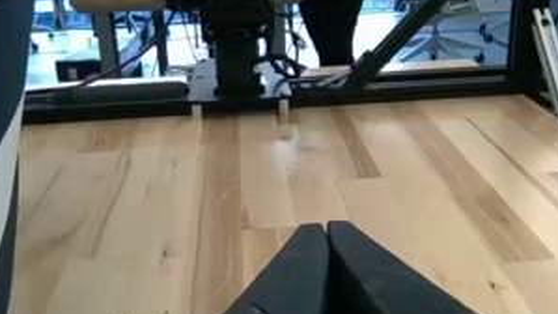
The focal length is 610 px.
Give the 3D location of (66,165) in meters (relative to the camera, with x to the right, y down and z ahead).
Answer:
(-0.225, 0.009, 0.637)

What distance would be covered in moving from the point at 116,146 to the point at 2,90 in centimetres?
45.9

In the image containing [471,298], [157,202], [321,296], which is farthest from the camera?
[157,202]

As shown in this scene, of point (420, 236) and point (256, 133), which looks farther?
point (256, 133)

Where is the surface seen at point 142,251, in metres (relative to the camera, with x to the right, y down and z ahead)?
(-0.106, 0.073, 0.471)

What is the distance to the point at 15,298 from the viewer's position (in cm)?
42.2

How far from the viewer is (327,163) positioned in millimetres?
618

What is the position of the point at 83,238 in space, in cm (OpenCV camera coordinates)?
(-16.0, 6.6, 49.3)

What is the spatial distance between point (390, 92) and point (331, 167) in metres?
0.231

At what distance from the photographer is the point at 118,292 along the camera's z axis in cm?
42.2

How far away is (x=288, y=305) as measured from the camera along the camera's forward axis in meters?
0.073

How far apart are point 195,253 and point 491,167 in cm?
30.7

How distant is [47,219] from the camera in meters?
0.526

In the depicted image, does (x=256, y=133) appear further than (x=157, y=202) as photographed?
Yes

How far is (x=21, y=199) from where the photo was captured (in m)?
0.563

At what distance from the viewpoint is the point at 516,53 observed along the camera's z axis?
2.600 ft

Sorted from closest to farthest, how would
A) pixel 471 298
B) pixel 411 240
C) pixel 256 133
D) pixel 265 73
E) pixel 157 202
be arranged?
pixel 471 298 < pixel 411 240 < pixel 157 202 < pixel 256 133 < pixel 265 73

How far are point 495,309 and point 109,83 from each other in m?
0.631

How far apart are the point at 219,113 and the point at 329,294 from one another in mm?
702

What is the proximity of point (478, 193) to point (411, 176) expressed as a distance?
66mm

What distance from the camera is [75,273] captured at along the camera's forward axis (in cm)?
44.6

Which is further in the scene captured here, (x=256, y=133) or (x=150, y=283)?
(x=256, y=133)

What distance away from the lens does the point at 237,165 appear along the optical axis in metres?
0.621
